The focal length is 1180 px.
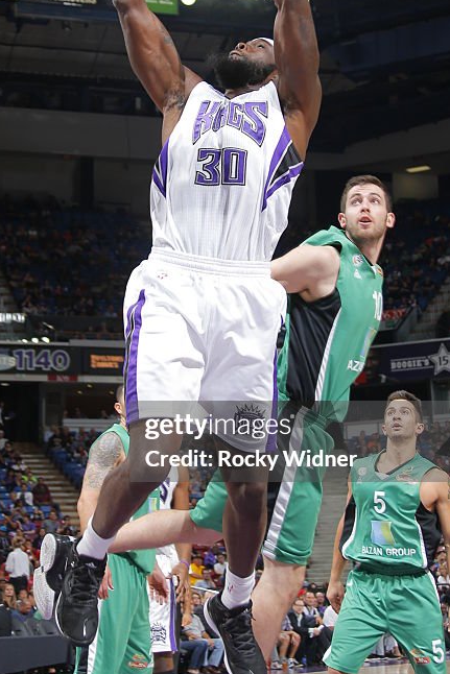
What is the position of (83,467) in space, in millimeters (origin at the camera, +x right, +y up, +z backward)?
(-2873, -2643, -24024)

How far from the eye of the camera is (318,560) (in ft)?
71.2

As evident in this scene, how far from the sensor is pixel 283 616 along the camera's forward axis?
4704 millimetres

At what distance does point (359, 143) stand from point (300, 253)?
2822 cm

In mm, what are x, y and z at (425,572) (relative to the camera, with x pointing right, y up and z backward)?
(1069, -1253, -6413)

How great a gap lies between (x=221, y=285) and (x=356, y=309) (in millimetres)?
1117

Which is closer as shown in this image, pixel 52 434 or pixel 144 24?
pixel 144 24

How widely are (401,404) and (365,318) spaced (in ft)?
5.90

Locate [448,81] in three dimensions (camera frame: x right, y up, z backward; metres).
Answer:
(5.72, 6.52, -29.95)

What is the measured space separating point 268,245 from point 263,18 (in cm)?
2319

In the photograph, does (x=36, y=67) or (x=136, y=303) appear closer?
(x=136, y=303)

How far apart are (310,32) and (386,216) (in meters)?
1.27

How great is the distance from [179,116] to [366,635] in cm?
326

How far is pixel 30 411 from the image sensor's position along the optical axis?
28.5m

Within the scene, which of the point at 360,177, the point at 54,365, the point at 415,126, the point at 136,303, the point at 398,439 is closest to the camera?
the point at 136,303

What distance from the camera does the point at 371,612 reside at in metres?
6.28

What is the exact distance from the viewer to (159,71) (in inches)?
160

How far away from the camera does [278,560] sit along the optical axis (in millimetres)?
4619

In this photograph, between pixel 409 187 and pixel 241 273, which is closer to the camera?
pixel 241 273

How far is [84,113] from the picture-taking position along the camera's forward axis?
100 ft

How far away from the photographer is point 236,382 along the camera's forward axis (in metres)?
3.94

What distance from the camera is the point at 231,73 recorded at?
13.7 ft

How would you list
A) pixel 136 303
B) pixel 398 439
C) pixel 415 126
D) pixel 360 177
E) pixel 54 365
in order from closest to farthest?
pixel 136 303
pixel 360 177
pixel 398 439
pixel 54 365
pixel 415 126
